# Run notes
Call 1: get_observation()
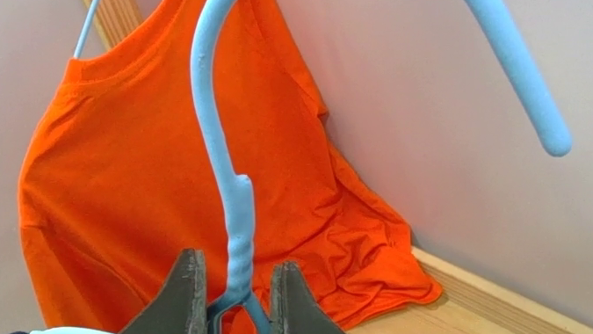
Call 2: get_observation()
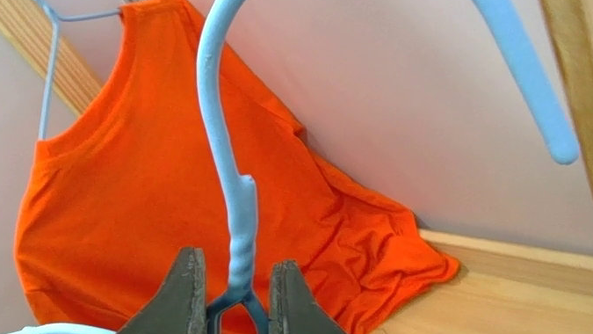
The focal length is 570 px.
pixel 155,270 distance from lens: 52 centimeters
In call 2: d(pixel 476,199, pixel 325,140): 19 centimeters
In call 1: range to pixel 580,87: 44 centimeters
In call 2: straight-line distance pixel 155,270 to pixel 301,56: 28 centimeters
